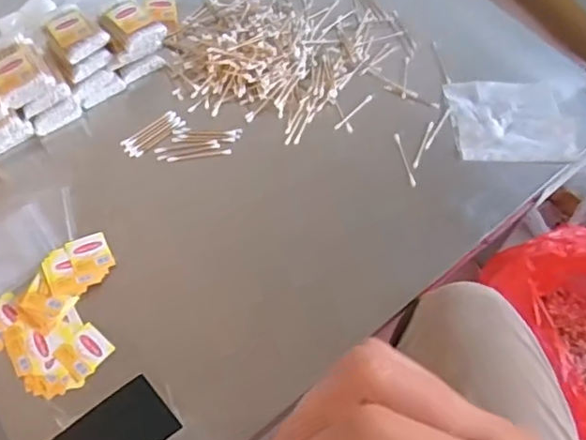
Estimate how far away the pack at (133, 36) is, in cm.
75.9
